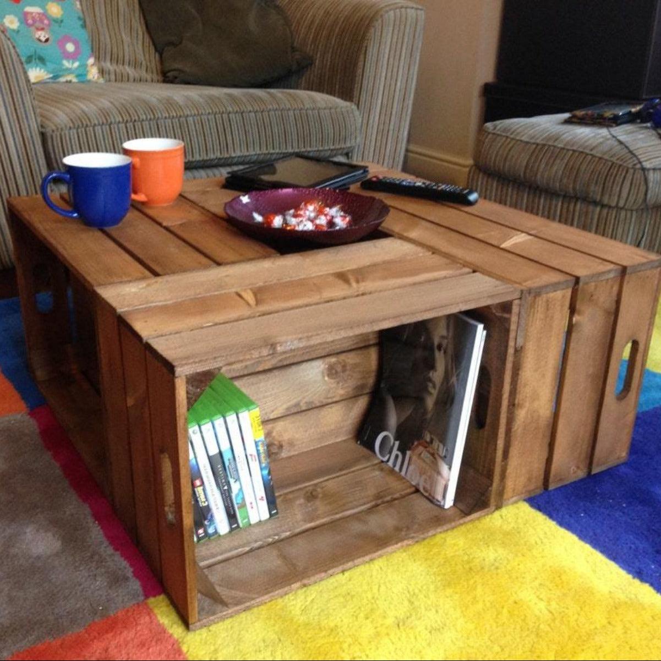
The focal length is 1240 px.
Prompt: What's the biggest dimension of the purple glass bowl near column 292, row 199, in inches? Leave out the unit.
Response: 9.8

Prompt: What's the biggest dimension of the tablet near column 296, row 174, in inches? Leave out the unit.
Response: 9.6

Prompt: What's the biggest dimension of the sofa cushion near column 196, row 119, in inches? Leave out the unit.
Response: 27.5

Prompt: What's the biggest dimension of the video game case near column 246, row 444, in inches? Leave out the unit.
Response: 8.0

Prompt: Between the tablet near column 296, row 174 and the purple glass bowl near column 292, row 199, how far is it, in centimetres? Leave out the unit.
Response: 19.5

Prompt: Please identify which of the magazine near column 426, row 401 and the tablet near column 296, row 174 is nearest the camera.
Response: magazine

